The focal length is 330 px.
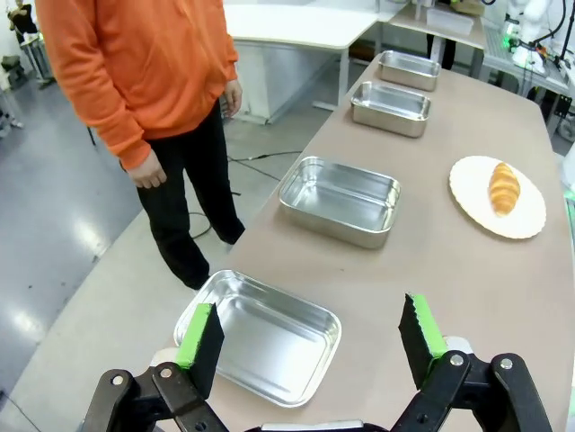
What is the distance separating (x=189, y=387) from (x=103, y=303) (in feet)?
5.26

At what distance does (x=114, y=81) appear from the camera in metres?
0.60

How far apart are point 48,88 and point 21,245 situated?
3.10m

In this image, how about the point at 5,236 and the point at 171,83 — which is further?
the point at 5,236

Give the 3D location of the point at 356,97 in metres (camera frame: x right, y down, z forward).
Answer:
(0.164, -0.293, 0.728)

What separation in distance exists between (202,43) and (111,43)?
217 mm

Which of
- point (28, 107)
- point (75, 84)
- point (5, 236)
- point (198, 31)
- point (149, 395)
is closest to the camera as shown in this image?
point (149, 395)

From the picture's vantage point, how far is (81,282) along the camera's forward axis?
145.7 cm

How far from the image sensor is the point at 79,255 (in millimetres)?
1567

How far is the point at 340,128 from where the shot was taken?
0.72 metres

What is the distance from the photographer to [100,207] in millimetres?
1791

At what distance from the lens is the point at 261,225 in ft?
1.77

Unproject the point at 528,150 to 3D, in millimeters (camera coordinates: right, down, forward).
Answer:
(617, -179, 659)

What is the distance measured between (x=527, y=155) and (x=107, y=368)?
169.7cm

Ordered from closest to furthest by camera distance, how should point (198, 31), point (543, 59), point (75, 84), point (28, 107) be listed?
point (75, 84), point (198, 31), point (543, 59), point (28, 107)

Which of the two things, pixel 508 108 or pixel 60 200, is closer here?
pixel 508 108

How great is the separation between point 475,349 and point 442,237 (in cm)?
20.0

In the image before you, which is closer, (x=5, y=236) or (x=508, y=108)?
(x=508, y=108)

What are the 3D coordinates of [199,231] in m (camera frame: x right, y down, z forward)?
(-0.446, 0.056, 1.625)

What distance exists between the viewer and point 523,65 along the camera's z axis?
45.37 inches

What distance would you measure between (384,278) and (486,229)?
0.756ft

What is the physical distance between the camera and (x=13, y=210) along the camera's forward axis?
1830 mm

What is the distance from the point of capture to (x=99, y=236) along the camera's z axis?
5.399 ft
